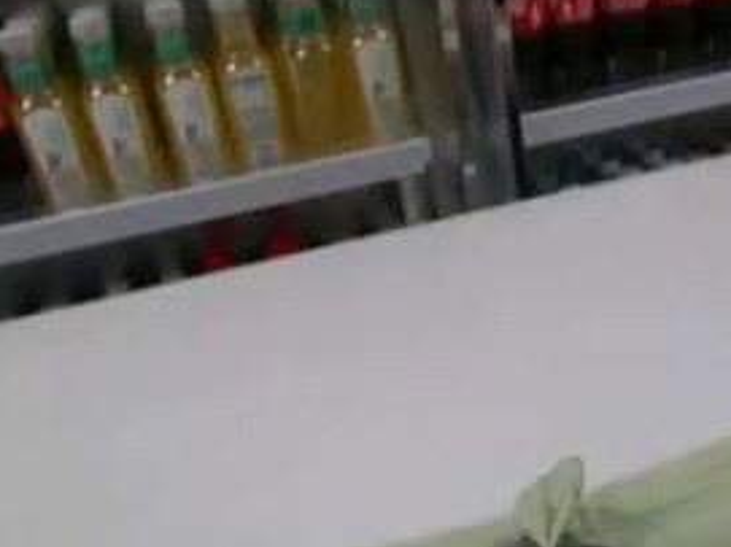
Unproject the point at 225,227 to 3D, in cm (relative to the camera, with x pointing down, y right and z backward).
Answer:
(-5.7, -17.7, -120.7)

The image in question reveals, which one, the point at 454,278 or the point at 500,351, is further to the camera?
the point at 454,278

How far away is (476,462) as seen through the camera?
31.7 cm

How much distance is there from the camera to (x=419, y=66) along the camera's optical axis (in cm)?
104.5

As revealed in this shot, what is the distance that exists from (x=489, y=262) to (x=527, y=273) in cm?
2.7

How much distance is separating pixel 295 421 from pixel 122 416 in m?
0.083

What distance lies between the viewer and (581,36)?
110.1 centimetres

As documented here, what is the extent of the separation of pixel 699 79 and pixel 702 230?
2.366 feet

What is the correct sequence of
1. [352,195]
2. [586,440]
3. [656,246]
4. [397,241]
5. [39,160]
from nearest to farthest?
[586,440], [656,246], [397,241], [39,160], [352,195]

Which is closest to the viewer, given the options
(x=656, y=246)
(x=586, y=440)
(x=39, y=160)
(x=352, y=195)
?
(x=586, y=440)

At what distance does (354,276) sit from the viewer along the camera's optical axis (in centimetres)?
50.3

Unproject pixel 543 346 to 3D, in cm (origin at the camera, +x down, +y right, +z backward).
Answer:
(3.2, 8.0, -38.8)

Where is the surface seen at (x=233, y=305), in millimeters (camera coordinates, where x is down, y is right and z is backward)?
(18, -69, -492)

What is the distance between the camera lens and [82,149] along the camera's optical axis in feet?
3.365

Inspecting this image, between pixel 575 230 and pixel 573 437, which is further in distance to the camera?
pixel 575 230

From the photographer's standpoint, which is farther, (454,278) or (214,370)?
(454,278)

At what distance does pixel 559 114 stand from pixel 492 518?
2.872ft

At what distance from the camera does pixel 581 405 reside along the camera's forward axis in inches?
13.30

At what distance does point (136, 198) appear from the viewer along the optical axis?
1.040 meters

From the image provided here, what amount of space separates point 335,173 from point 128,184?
0.229m

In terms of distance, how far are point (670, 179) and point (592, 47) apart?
0.604 meters

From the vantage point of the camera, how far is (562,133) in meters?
1.108

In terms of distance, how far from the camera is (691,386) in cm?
33.5
